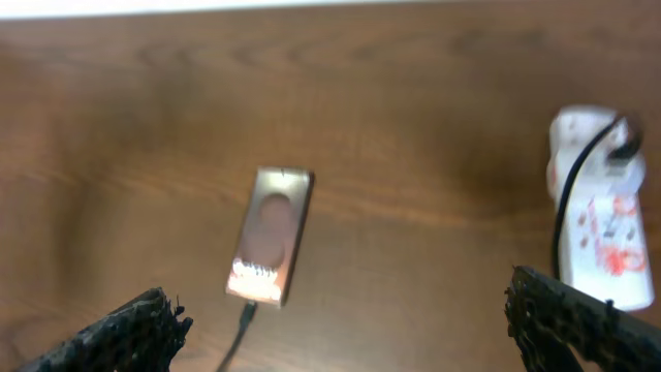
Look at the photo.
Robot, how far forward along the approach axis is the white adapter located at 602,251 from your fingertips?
188 mm
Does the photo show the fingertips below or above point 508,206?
below
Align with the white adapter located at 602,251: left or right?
right
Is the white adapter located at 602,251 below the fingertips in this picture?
no
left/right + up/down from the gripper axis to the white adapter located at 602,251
258 mm right, then 116 mm down
